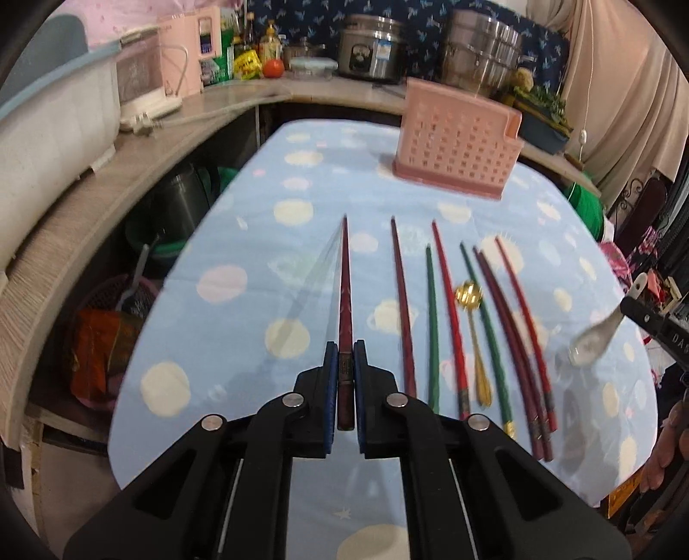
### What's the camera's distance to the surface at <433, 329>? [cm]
Looks like 21.2 cm.

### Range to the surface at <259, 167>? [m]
Looks like 0.353 m.

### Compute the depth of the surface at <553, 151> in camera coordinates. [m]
0.599 m or so.

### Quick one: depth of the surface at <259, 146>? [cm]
I'd say 64.1 cm.

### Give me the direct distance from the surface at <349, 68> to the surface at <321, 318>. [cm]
The distance is about 87.1 cm.

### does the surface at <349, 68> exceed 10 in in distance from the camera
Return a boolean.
true

